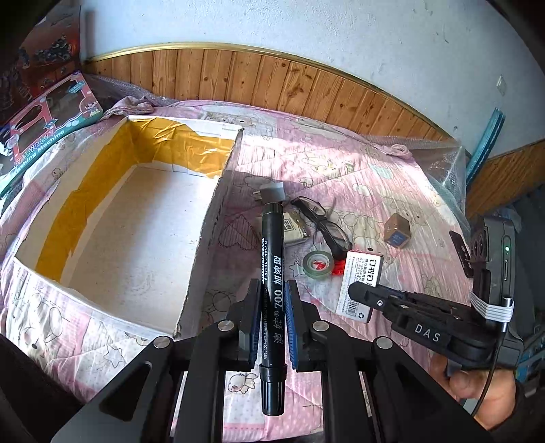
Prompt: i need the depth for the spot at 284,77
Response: Roughly 54.8 cm.

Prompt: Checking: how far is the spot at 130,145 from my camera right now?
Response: Roughly 31.3 cm.

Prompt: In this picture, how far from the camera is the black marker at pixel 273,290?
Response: Roughly 11.5 cm.

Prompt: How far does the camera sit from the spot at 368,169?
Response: Roughly 57.9 cm.

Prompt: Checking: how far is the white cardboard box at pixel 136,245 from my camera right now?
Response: Roughly 26.8 cm.

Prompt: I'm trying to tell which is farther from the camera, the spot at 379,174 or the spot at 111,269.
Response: The spot at 379,174.

